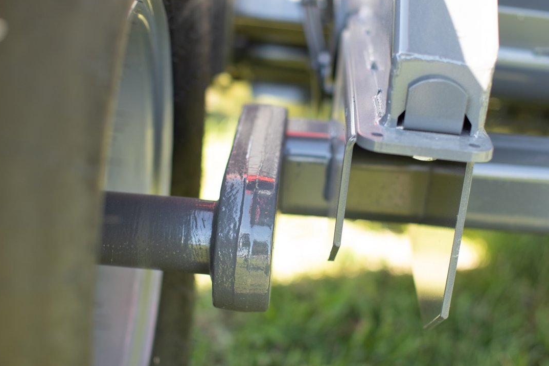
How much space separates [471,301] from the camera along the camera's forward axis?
2.09 m

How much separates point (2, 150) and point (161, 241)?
0.44 m

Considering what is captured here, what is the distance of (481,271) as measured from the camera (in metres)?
2.28

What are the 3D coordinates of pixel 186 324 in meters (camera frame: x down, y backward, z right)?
(0.29, -1.27, -0.18)

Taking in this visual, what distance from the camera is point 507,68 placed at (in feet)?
4.01

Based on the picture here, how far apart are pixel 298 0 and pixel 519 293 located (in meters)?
1.27

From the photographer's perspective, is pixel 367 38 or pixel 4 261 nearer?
pixel 4 261

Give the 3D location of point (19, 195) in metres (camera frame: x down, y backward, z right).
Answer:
(0.01, -0.49, -0.20)

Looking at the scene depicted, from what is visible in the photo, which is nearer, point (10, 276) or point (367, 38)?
point (10, 276)

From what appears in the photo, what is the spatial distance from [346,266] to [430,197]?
131 cm

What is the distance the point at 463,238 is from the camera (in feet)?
8.45

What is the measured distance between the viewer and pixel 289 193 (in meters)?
1.15

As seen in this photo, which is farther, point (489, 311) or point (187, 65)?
point (489, 311)

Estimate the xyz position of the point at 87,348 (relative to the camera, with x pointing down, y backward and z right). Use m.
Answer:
(0.15, -0.55, -0.16)

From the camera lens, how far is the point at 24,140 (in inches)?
19.5

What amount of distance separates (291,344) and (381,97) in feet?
3.91

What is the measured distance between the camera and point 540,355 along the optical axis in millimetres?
1822

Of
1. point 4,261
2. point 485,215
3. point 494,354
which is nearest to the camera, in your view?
point 4,261

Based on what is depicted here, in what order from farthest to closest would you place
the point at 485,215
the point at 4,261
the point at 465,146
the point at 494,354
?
the point at 494,354
the point at 485,215
the point at 465,146
the point at 4,261

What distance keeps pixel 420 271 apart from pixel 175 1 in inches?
25.2

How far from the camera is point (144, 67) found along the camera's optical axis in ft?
3.72

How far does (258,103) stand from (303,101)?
1.23 meters

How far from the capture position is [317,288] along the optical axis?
217 centimetres
